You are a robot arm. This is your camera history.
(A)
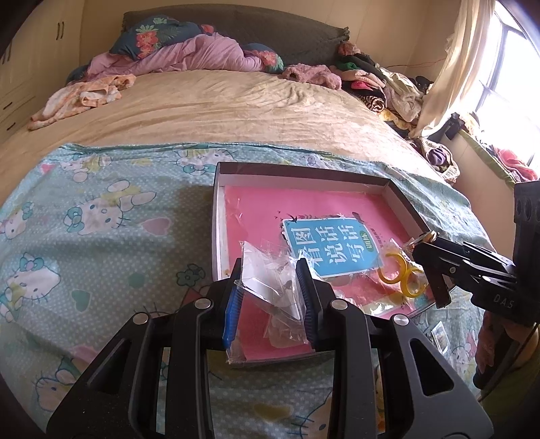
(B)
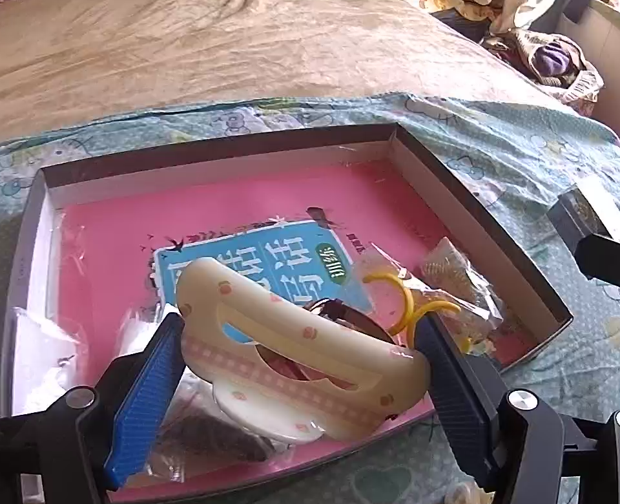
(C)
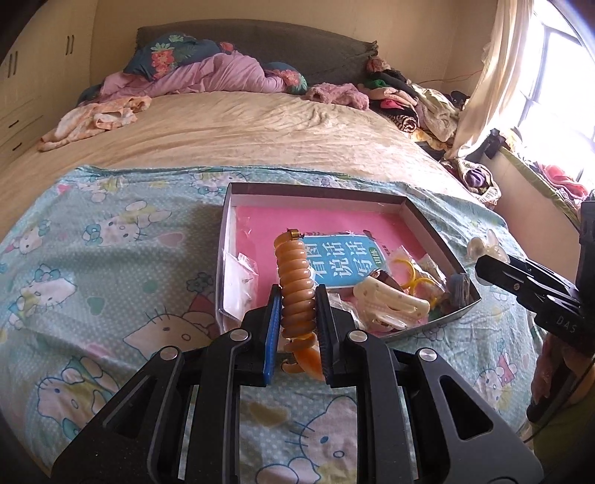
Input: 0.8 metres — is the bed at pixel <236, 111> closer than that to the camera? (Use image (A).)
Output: Yep
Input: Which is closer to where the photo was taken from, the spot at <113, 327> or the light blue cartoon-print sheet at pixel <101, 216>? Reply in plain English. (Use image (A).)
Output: the spot at <113, 327>
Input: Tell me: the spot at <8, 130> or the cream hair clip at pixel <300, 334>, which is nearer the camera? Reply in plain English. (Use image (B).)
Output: The cream hair clip at pixel <300, 334> sits closer.
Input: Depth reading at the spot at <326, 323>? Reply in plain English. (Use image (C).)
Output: The depth is 0.088 metres.
